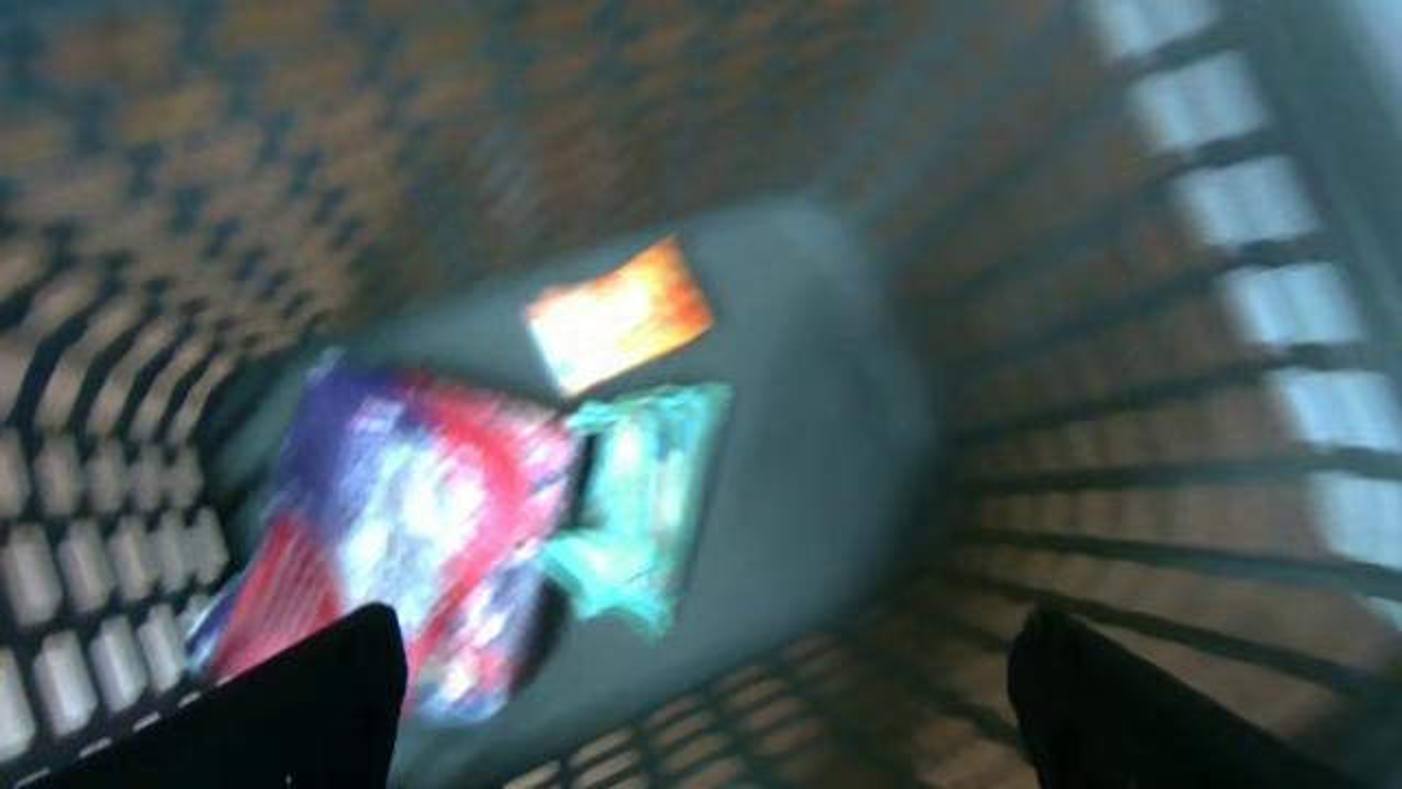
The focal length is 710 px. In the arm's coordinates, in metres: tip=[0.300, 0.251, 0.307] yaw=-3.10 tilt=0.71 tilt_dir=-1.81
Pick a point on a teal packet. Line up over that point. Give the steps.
Teal packet: at (616, 557)
Where the gripper would land: (573, 576)
Error right in the image ≈ 0.020 m
Error up in the image ≈ 0.009 m
Image right, in the arm's axes = (cos(yaw), sin(yaw)) = (cos(-3.10), sin(-3.10)) = (-0.999, -0.042)
Image up, in the arm's axes = (-sin(yaw), cos(yaw)) = (0.042, -0.999)
Move = error right × image right + error up × image up = 0.020 × (-0.999, -0.042) + 0.009 × (0.042, -0.999) = (-0.020, -0.010) m
Target = tip + move = (0.300, 0.251) + (-0.020, -0.010) = (0.280, 0.241) m
Length of the move = √((-0.020)² + (-0.010)²) = 0.022 m
Already lined up (within 0.02 m)? 0.022 ≥ 0.02, so no
